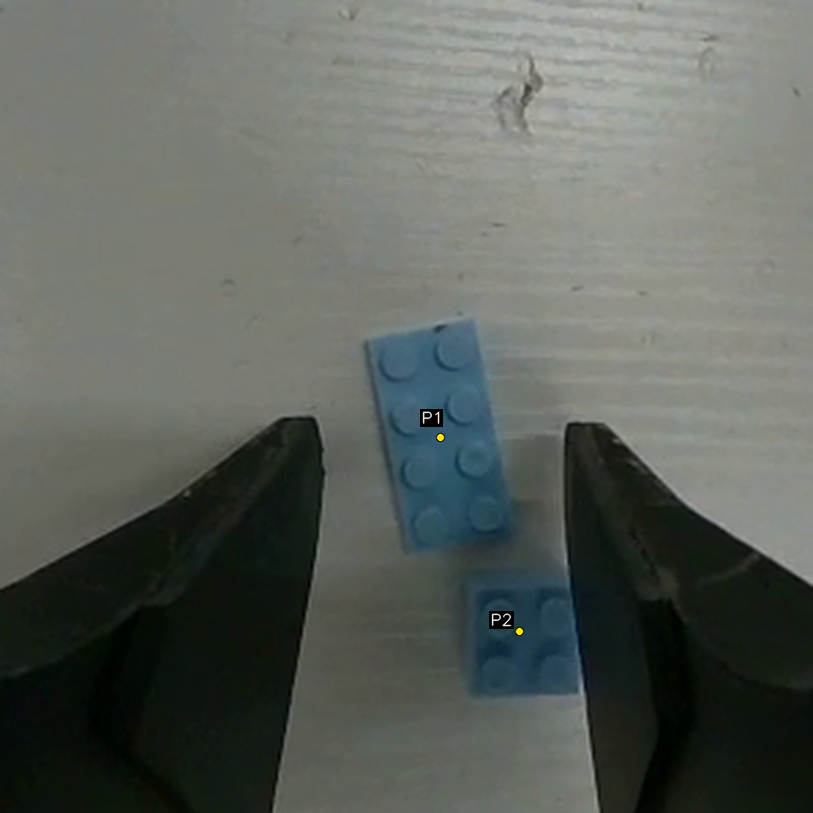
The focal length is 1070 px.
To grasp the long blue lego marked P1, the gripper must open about 1.6 centimeters.
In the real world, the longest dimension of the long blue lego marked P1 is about 3.3 centimeters.
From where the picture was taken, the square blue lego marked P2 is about 15.4 centimeters away.
